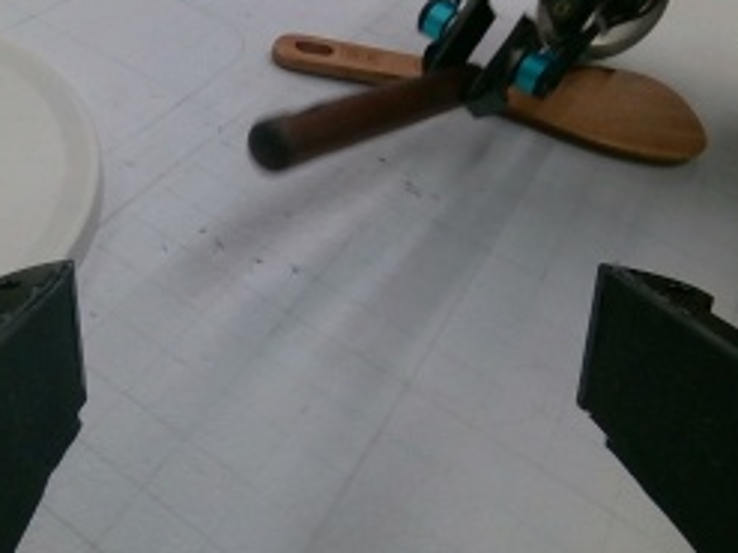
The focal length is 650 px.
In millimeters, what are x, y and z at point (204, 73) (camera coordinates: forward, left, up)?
(308, 81, 100)

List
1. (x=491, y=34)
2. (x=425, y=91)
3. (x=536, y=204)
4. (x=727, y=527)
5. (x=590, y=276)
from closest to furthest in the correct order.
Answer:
(x=727, y=527) < (x=425, y=91) < (x=590, y=276) < (x=536, y=204) < (x=491, y=34)

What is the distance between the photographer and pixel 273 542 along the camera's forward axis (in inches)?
7.03

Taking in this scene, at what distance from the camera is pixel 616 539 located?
208 millimetres

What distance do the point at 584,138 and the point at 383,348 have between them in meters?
0.173

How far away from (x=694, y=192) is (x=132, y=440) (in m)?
0.285

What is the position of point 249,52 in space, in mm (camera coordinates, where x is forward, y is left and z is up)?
(328, 62, 116)

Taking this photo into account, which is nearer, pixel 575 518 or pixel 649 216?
pixel 575 518

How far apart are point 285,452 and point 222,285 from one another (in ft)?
0.216

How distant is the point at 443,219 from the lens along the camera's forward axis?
0.280 meters

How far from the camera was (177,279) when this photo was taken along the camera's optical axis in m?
0.226

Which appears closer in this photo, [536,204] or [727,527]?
[727,527]

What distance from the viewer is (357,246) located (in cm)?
25.9

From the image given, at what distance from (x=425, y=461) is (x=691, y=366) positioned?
5.25 inches

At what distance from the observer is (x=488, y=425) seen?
222 mm

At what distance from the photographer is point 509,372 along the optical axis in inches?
9.37

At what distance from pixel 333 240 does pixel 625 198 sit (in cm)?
14.8

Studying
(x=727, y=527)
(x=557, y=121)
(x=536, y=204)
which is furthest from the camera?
(x=557, y=121)

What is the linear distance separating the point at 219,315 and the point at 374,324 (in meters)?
0.056

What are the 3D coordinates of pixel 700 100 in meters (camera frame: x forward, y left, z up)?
(0.400, -0.187, 0.101)

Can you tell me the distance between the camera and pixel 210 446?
190mm

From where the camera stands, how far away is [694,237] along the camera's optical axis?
1.032 ft

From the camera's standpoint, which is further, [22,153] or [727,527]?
[22,153]
